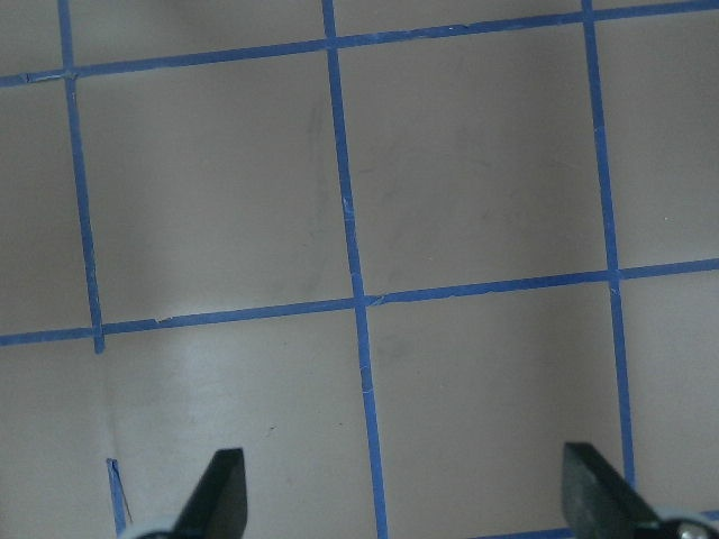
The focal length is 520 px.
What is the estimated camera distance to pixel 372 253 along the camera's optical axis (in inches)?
19.10

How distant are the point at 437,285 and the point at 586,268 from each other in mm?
140

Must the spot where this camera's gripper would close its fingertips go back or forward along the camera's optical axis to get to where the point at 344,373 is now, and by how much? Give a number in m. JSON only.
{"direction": "forward", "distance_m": 0.329}

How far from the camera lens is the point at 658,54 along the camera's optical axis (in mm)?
479

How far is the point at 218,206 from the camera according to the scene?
0.483 m

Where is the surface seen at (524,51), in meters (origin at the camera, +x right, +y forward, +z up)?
(0.149, 0.479, 0.200)

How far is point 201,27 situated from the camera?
1.568 ft

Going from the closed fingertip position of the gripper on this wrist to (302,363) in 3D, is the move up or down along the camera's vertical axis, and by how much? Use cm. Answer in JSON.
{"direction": "down", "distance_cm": 3.0}

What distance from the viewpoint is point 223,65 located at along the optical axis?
1.572ft

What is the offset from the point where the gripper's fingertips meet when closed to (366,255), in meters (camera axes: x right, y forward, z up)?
(-0.007, 0.325, 0.071)

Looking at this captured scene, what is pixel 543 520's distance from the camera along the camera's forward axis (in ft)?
1.622

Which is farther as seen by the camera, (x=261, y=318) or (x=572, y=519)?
(x=261, y=318)

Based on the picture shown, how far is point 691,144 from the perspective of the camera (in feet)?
1.581

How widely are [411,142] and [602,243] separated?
7.90 inches

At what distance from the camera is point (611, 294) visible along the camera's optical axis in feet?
1.597

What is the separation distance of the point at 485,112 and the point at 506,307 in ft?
0.592

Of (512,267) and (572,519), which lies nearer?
(572,519)

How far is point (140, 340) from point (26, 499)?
18.9cm

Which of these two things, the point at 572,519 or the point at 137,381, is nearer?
the point at 572,519

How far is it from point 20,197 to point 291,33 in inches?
11.53

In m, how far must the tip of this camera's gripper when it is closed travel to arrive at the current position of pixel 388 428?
0.343

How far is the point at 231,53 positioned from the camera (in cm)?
47.9

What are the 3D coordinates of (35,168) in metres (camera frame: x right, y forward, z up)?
(-0.302, 0.482, 0.093)

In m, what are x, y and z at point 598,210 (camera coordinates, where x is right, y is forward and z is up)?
(0.219, 0.484, 0.055)

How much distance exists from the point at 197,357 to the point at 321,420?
0.428 feet
